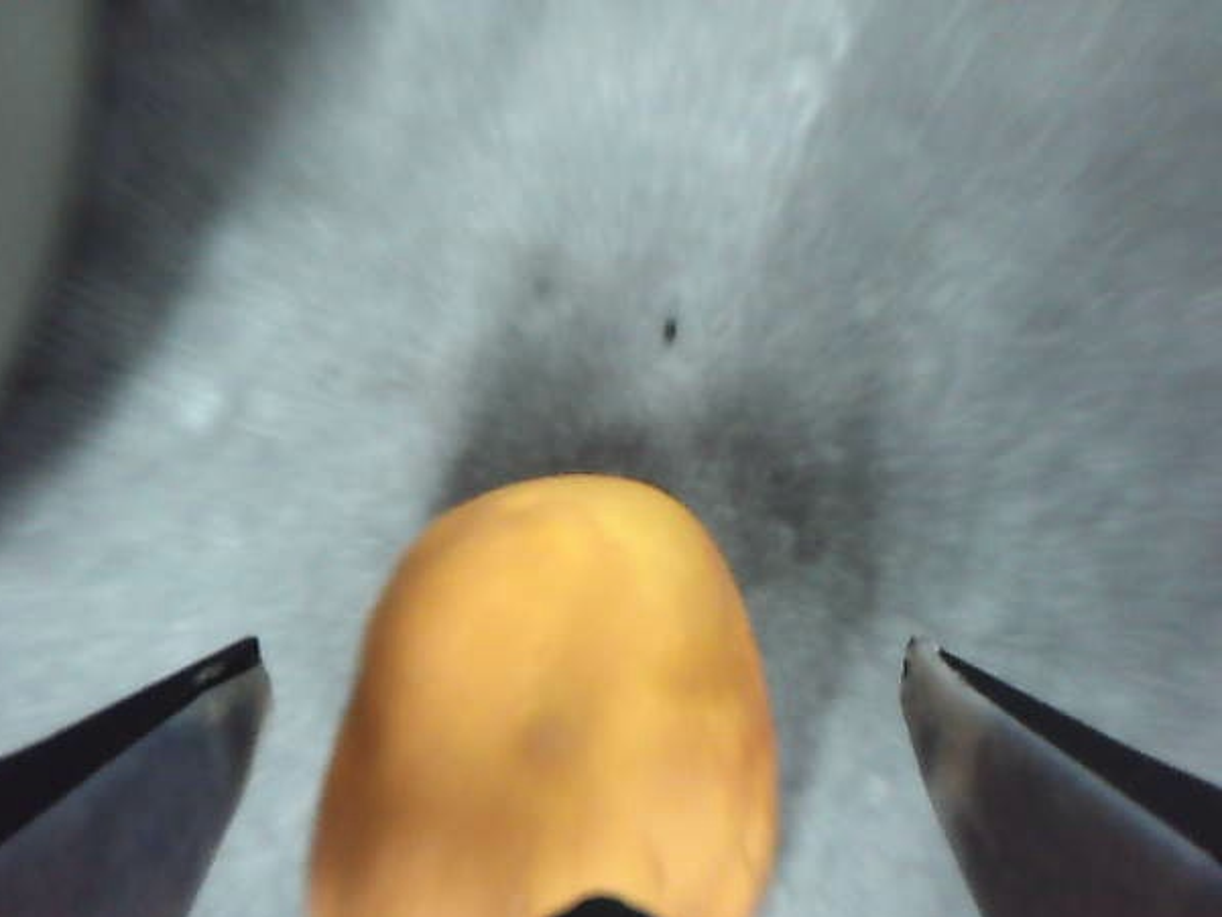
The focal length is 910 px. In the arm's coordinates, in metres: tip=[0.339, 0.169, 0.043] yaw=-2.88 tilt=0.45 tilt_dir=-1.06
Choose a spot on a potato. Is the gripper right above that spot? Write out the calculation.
Potato: pixel (554, 712)
Going straight down, the gripper lands at: (586, 662)
Gap right in the image ~ 0.000 m
Gap up in the image ~ -0.001 m
Image right, in the arm's axes = (cos(yaw), sin(yaw)) = (cos(-2.88), sin(-2.88)) = (-0.966, -0.259)
Image up, in the arm's axes = (-sin(yaw), cos(yaw)) = (0.259, -0.966)
Move = gap right * image right + gap up * image up = 0.000 * (-0.966, -0.259) + (-0.001) * (0.259, -0.966) = (0.000, 0.001) m
Target = tip + move = (0.339, 0.169) + (0.000, 0.001) = (0.339, 0.170) m
Length of the move = sqrt(0.000**2 + 0.001**2) = 0.001 m
Lined up (within 0.02 m)? 0.001 < 0.02, so yes
